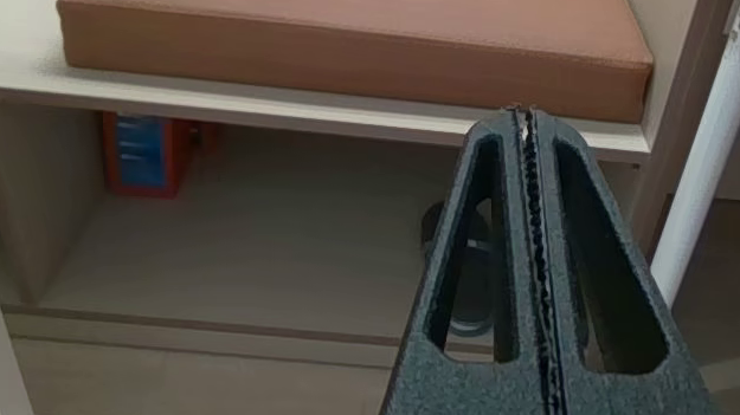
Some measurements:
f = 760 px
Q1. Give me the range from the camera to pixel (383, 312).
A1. 44 inches

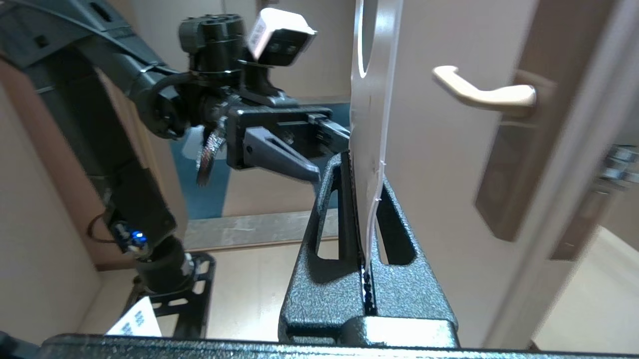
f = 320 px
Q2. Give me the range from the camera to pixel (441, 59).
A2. 20 inches

